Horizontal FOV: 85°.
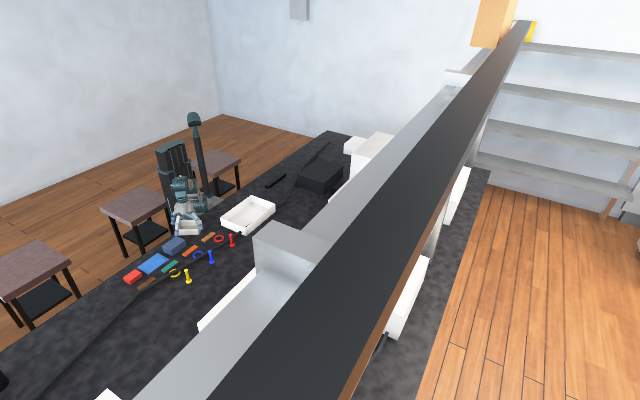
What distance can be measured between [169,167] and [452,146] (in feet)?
7.545

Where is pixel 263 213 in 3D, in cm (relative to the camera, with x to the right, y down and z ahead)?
(-34.8, 8.3, 214.3)

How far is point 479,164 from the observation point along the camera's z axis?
3.861 meters

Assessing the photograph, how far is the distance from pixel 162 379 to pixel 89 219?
12.411ft

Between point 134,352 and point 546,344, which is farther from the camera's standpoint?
point 546,344

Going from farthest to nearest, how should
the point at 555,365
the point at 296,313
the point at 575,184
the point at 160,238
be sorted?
the point at 575,184 → the point at 160,238 → the point at 555,365 → the point at 296,313

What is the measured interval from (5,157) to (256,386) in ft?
15.107

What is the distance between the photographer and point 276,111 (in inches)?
213.89

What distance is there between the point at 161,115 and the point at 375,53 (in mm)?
3104

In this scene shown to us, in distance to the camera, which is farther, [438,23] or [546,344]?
[438,23]

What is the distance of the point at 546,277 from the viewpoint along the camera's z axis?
9.899 ft

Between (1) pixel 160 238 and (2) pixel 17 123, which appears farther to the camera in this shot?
(2) pixel 17 123

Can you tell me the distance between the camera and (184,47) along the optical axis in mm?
4998

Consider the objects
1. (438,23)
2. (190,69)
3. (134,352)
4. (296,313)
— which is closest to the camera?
(296,313)

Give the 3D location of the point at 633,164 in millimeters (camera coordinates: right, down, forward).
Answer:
(3017, -342, 3349)

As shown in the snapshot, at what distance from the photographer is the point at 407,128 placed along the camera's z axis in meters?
1.013

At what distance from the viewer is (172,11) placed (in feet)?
15.322

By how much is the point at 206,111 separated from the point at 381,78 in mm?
2970

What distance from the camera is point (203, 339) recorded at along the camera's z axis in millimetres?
429

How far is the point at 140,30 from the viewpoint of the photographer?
14.337ft

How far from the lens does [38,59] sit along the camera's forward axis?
3.547 metres

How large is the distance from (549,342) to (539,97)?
2.182 meters

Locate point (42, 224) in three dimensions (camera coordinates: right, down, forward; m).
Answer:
(-2.724, 0.240, 3.416)
